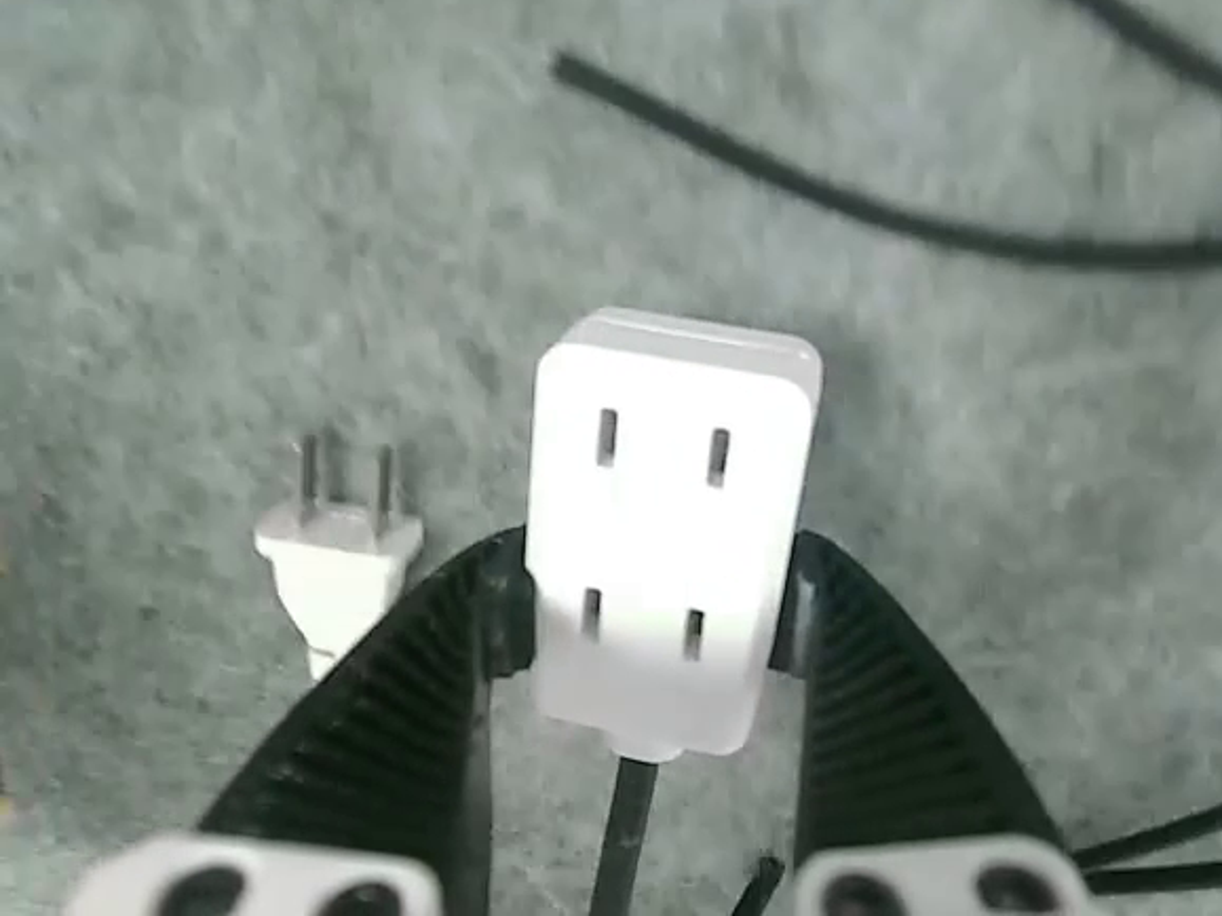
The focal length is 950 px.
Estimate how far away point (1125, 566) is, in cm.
15.3
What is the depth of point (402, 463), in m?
0.156
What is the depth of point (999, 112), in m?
0.123
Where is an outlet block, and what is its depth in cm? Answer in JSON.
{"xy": [670, 429], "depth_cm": 11.4}
